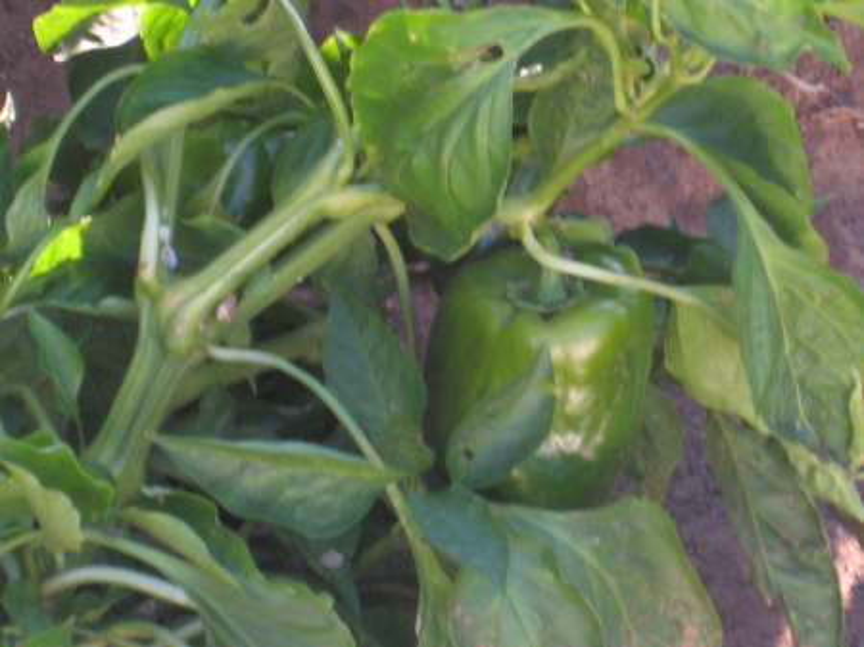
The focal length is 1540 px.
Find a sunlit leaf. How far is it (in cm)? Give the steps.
Location: (281, 480)
Edges: (154, 440), (373, 500)
Size in the image = √((373 − 154)² + (500 − 440)²) = 227 px
True size ≈ 7.3 cm
Depth = focal length × true size ÷ size in the image = 1540 × 7.3 ÷ 227 = 49.5 cm
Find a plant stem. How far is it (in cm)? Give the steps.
Location: (340, 417)
Edges: (217, 346), (423, 546)
Size in the image = √((423 − 217)² + (546 − 346)²) = 287 px
True size ≈ 9.8 cm
Depth = focal length × true size ÷ size in the image = 1540 × 9.8 ÷ 287 = 52.6 cm
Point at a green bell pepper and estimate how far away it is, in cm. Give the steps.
Location: (580, 363)
Edges: (498, 252), (603, 498)
Size in the image = √((603 − 498)² + (498 − 252)²) = 267 px
True size ≈ 10.1 cm
Depth = focal length × true size ÷ size in the image = 1540 × 10.1 ÷ 267 = 58.3 cm
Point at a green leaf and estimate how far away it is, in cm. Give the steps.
Location: (444, 112)
Edges: (429, 250), (456, 14)
Size in the image = √((456 − 429)² + (250 − 14)²) = 238 px
True size ≈ 7.6 cm
Depth = focal length × true size ÷ size in the image = 1540 × 7.6 ÷ 238 = 49.2 cm
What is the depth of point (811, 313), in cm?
50.5
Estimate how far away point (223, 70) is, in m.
0.55
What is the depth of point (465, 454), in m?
0.53
